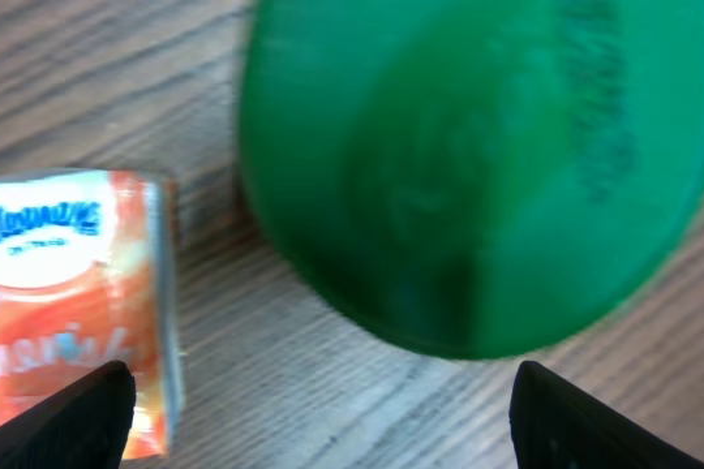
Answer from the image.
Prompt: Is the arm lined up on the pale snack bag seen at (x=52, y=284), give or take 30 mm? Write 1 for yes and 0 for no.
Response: 0

